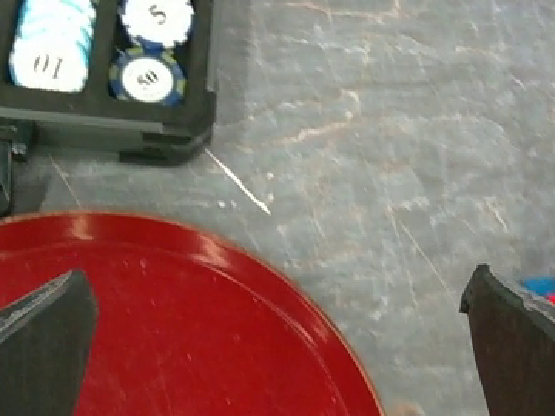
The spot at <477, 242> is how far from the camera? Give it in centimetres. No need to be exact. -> 41
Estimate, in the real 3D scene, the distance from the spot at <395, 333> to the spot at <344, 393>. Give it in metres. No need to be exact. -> 0.05
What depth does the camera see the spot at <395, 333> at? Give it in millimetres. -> 377
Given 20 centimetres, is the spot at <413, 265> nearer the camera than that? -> No
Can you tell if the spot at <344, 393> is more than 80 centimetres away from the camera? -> No
